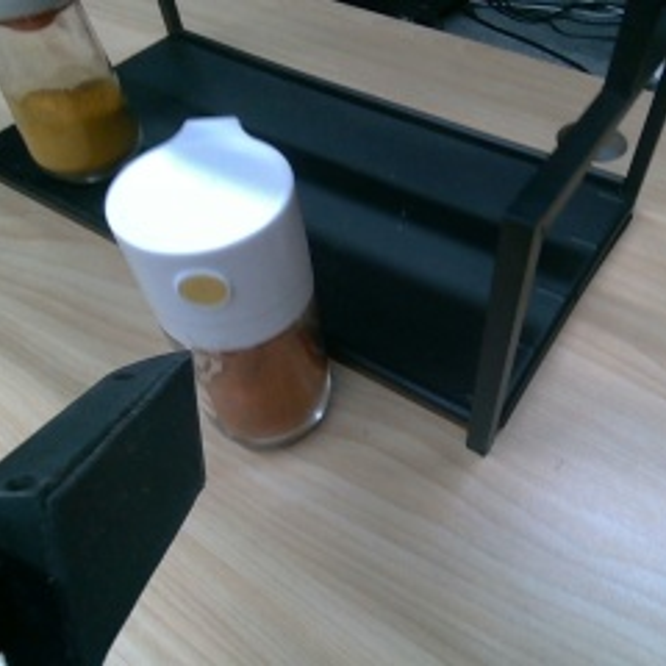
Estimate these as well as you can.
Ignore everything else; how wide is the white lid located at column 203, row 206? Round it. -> 5 centimeters.
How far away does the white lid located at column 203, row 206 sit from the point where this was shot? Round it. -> 18 centimeters.
